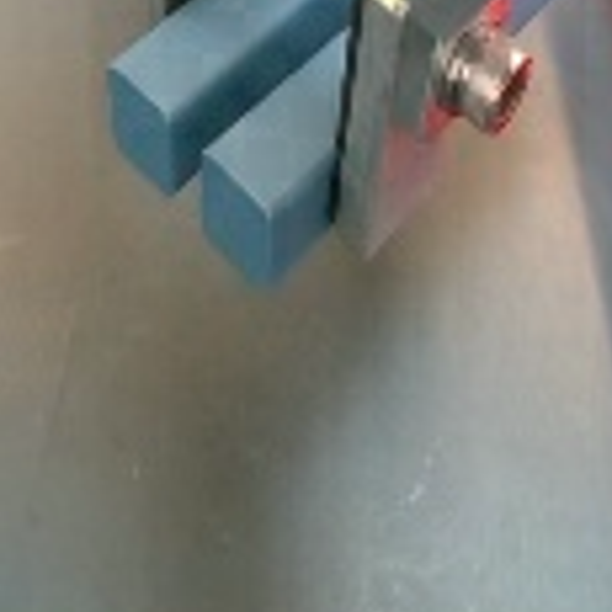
Prompt: Estimate how far from the lens the surface at (x=455, y=609) is.
Response: Roughly 21.4 cm from the viewpoint.

Prompt: Between the surface at (x=194, y=502) and the surface at (x=476, y=167), how far is it?
Response: Just about 12.1 cm.

Prompt: camera to the surface at (x=492, y=545) distance pls
Response: The camera is 22.1 cm from the surface at (x=492, y=545).

Prompt: Compared with the surface at (x=194, y=502), is the surface at (x=87, y=141) farther from the camera?
Response: Yes.

Prompt: Report the depth value at the surface at (x=407, y=439).
Response: 23.1 cm from the camera.

